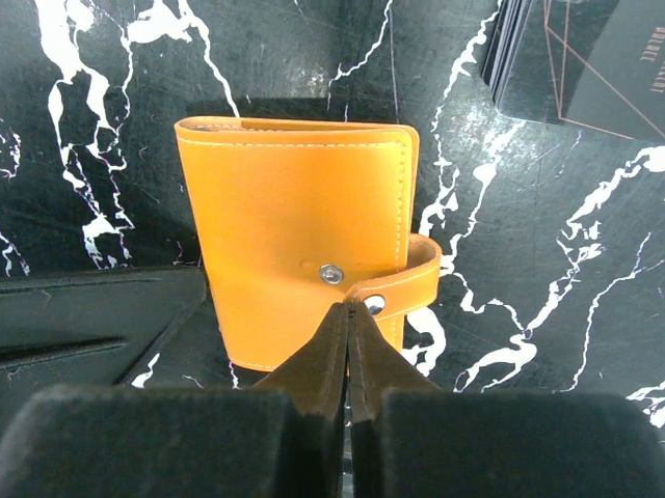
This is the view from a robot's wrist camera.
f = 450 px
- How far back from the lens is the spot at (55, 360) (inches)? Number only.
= 5.5
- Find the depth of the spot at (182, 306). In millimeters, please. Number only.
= 165
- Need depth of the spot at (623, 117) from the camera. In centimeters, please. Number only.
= 11.9
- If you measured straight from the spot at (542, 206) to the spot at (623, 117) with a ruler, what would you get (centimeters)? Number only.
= 4.3
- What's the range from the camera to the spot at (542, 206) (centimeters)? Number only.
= 15.6
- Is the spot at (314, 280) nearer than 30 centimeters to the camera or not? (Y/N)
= Y
